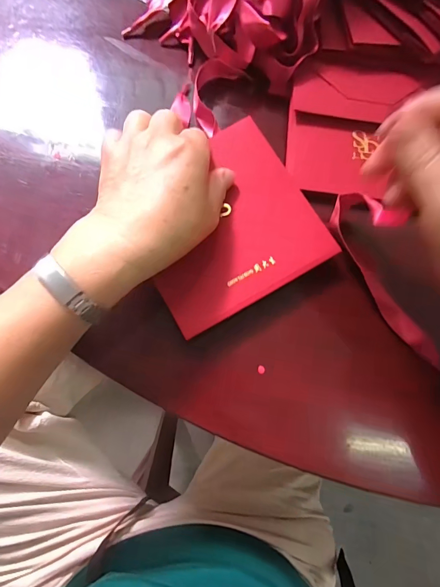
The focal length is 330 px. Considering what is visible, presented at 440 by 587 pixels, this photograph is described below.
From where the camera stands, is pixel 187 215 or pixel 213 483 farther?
pixel 213 483

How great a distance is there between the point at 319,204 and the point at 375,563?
1.325m

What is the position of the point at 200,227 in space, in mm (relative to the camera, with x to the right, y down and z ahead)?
(-13, -44, 223)

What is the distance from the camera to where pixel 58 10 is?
0.315 meters

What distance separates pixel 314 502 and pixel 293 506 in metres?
0.031

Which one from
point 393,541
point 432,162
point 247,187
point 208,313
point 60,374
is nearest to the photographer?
point 432,162

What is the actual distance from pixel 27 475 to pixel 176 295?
261mm

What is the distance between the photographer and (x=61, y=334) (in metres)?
0.202

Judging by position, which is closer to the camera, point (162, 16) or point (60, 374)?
point (162, 16)

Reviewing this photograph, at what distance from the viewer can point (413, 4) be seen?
0.958 ft

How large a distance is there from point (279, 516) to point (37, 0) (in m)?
0.622

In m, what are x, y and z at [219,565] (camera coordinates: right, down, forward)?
(0.000, 0.276, 0.336)

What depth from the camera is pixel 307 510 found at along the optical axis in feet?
1.378

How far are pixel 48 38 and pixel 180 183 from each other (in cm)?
24.0

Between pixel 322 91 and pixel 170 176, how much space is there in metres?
0.191

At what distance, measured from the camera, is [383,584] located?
1.077 m

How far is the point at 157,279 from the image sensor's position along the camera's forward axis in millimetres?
243

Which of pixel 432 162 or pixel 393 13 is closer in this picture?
pixel 432 162

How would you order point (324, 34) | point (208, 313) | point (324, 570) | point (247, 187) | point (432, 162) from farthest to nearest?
point (324, 570) → point (324, 34) → point (247, 187) → point (208, 313) → point (432, 162)

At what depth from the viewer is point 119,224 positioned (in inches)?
7.68

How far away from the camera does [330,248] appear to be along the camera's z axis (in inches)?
10.18

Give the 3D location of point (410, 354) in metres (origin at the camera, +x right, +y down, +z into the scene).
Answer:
(0.149, 0.048, 0.260)

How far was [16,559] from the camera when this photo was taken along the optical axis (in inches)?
12.98
